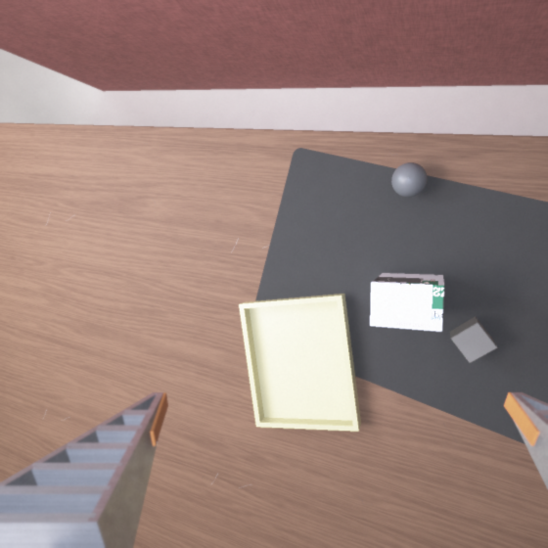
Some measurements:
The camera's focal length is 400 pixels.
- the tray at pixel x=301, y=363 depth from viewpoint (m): 0.554
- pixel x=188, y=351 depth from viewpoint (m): 0.626
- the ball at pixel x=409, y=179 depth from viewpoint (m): 0.445
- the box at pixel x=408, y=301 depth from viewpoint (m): 0.403
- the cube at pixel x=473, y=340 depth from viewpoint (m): 0.443
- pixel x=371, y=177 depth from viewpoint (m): 0.497
